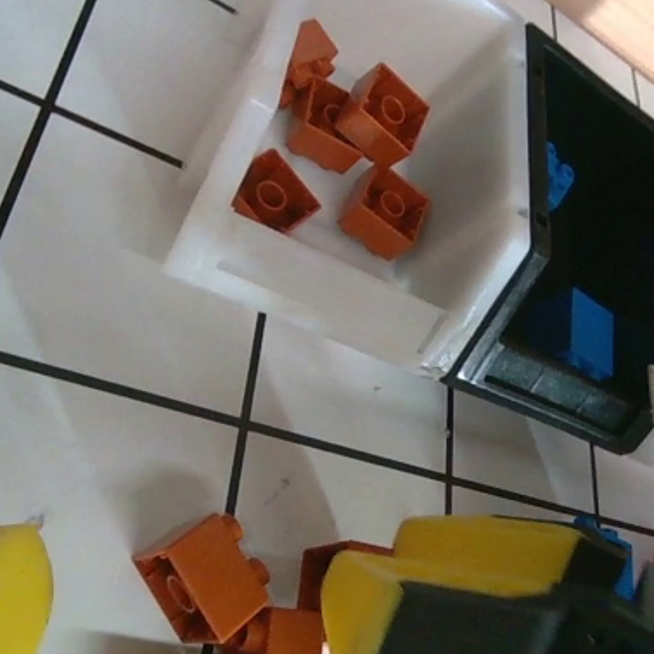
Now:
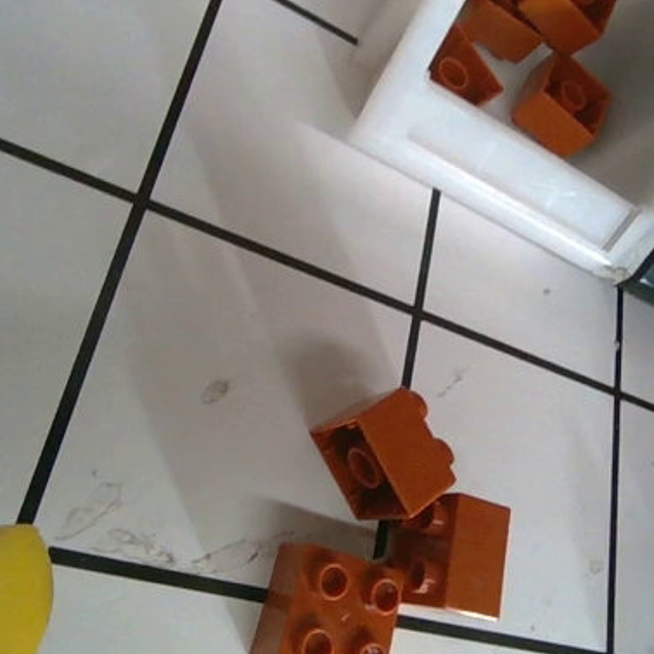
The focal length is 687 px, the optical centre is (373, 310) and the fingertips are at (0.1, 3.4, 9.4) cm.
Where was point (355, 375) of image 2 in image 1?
[181, 495]
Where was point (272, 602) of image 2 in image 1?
out of view
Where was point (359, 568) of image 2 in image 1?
out of view
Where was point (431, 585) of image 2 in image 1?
out of view
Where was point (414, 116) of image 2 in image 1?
[222, 248]
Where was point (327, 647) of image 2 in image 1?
out of view
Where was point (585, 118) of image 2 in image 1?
[405, 224]
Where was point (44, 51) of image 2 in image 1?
out of view
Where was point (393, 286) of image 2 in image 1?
[219, 402]
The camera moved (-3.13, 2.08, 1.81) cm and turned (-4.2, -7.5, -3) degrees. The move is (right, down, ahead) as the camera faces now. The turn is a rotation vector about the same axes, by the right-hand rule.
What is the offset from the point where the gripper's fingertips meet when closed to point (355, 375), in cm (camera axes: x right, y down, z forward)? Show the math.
Match in image 1: (181, 495)
Lens distortion: small
With the camera's turn undone = (181, 495) rotated by (4.2, 7.5, 3) degrees = (270, 430)
Disparity in x = 270 - 355 = -85 px
Pixels from centre = 270 - 373 = -103 px
Depth = (focal length * move right - pixels from centre * move ahead) / disparity = (687 * (-3.13) - (-103) * 1.81) / (-85) = (-2150.31 - (-186.43)) / (-85) = -1963.88 / (-85) = 23.1 cm
Right of the camera = (x - centre x) * depth / focal length = (355 - 373) * 23.1 / 687 = -0.6 cm
Down from the camera = (y - centre y) * depth / focal length = (375 - 310) * 23.1 / 687 = 2.2 cm
Offset = (right, down, depth) - fingertips = (-0.6, 2.2, 23.1) - (0.1, 3.4, 9.4) = (-0.7, -1.2, 13.7) cm
If I closed now, would that point be between the fingertips? no
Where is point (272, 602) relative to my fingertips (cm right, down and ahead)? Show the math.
Match in image 1: out of view, so can't triangulate
Depth by eye ≈ 18.4 cm
Right of the camera = (x - centre x) * depth / focal length = (272 - 373) * 18.4 / 687 = -2.7 cm
Down from the camera = (y - centre y) * depth / focal length = (602 - 310) * 18.4 / 687 = 7.8 cm
Offset = (right, down, depth) - fingertips = (-2.7, 7.8, 18.4) - (0.1, 3.4, 9.4) = (-2.8, 4.4, 9.0) cm
If I closed now, would that point be between the fingertips? no
